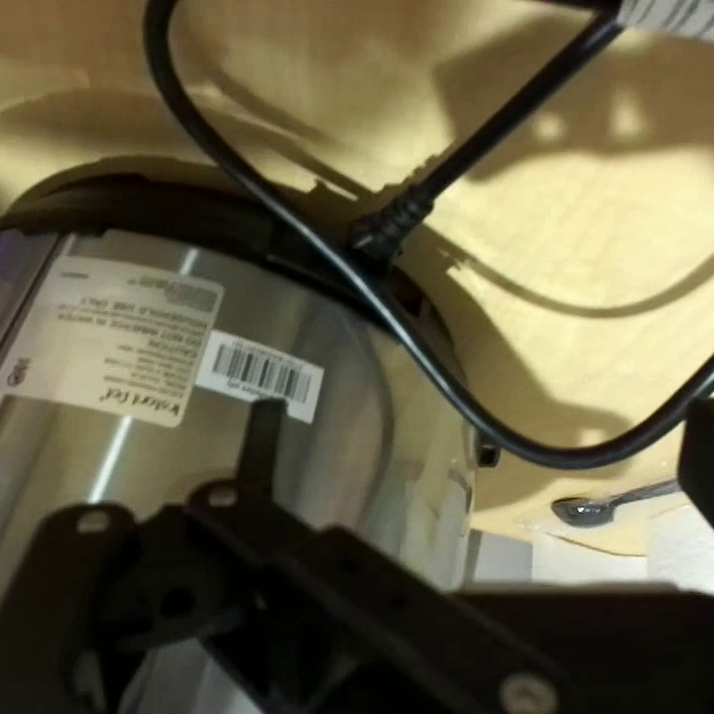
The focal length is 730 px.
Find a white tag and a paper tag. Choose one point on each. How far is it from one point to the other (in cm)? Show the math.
White tag: pixel (250, 373), depth ≈ 23.5 cm
Paper tag: pixel (104, 355), depth ≈ 22.7 cm
Gap in the image plane ≈ 4.5 cm
Depth gap = 23.5 - 22.7 = 0.8 cm
Total distance = √(gap in the image plane² + depth gap²) = √(4.5² + 0.8²) = 4.6 cm
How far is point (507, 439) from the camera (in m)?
0.250
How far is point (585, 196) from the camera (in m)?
0.255
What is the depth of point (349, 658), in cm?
8.4
